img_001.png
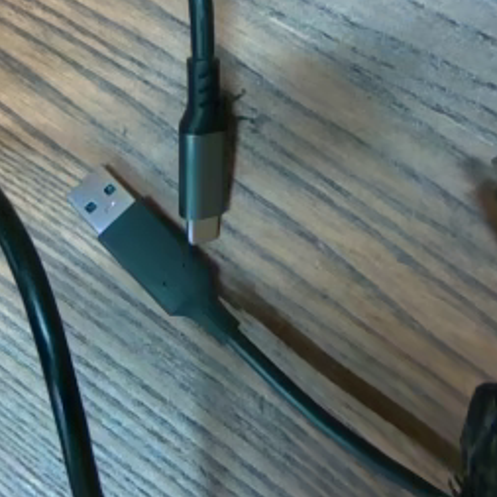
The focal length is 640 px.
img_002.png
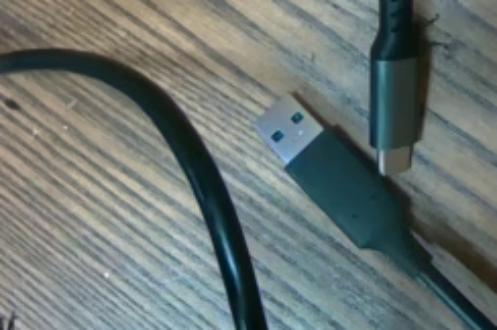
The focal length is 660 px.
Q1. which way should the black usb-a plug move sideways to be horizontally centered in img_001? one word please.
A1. right

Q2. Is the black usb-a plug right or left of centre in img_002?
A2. right

